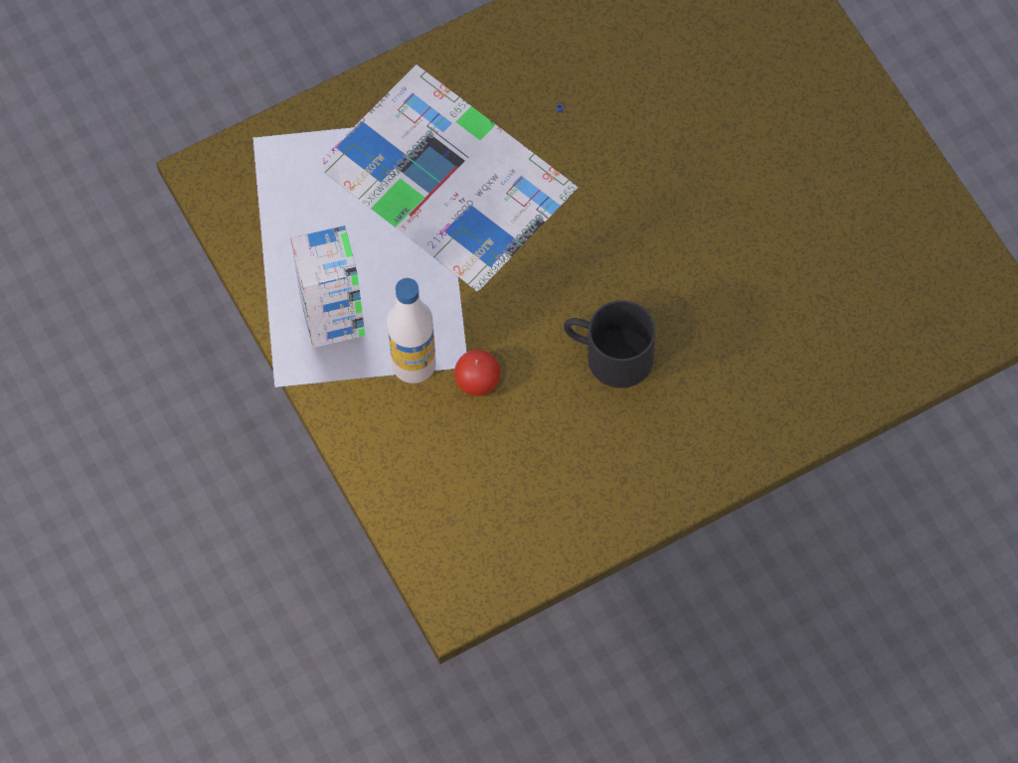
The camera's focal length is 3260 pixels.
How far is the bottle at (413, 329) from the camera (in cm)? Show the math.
Real size ≈ 5.8 cm
Edge pixels: (387, 332), (432, 328)
Apparent size = √((432 - 387)² + (332 - 328)²) = 45 px
Distance = focal length × real size / apparent size = 3260 × 5.8 / 45 = 420.2 cm
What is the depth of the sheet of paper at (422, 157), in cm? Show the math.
Real size ≈ 29.5 cm
Edge pixels: (366, 114), (527, 239)
Apparent size = √((527 - 366)² + (239 - 114)²) = 204 px
Distance = focal length × real size / apparent size = 3260 × 29.5 / 204 = 471.4 cm
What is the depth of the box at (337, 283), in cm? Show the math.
Real size ≈ 7.7 cm
Edge pixels: (300, 293), (358, 279)
Apparent size = √((358 - 300)² + (293 - 279)²) = 60 px
Distance = focal length × real size / apparent size = 3260 × 7.7 / 60 = 418.4 cm
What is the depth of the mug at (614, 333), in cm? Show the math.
Real size ≈ 11.2 cm
Edge pixels: (598, 309), (644, 379)
Apparent size = √((644 - 598)² + (379 - 309)²) = 84 px
Distance = focal length × real size / apparent size = 3260 × 11.2 / 84 = 434.7 cm
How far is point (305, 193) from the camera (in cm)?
448.4
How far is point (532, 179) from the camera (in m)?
4.49
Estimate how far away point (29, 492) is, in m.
5.08
